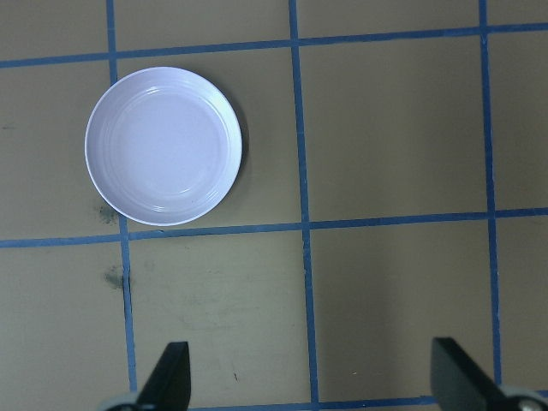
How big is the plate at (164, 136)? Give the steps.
Physical size ≈ 20.0 cm
Opposite edges: (163, 67), (163, 225)
Apparent size = 225 − 67 = 158 px
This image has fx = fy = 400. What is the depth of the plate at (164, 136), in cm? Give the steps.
Distance = focal length × physical size / apparent size = 400 × 20.0 / 158 = 50.6 cm
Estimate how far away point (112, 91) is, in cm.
49.9
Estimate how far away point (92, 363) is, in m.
0.528
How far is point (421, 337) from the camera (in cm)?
51.6
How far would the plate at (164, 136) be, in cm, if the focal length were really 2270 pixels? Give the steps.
Distance = focal length × physical size / apparent size = 2270 × 20.0 / 158 = 287.3 cm
